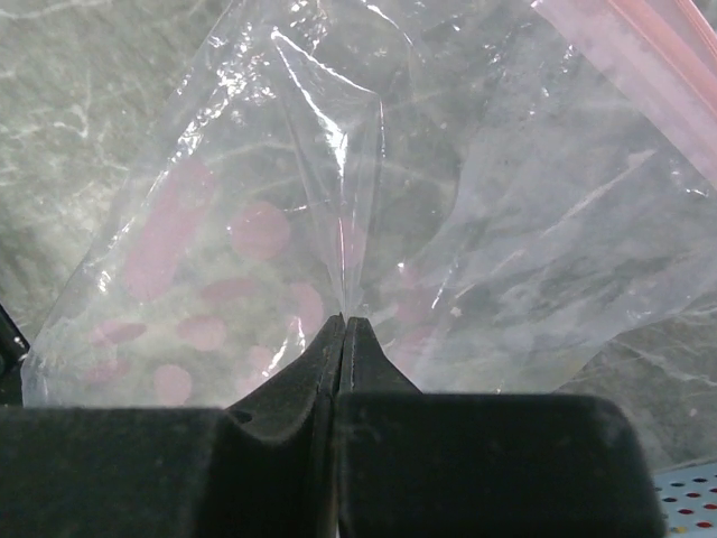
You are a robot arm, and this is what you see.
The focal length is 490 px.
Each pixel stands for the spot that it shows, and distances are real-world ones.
The straight-line distance between point (543, 105) and point (105, 158) is 0.297 m.
Seen from the camera, point (105, 158) lies at a depth of 0.339 m.
In this image, the depth of point (608, 378) is roughly 0.331 m.
The scene depth at point (328, 64) is 0.326 m.
The z-distance from the camera to point (540, 378) is 0.332 m.
The camera sees point (562, 122) at a depth of 0.302 m.
The distance between the lens and point (543, 105) is 0.306 m.
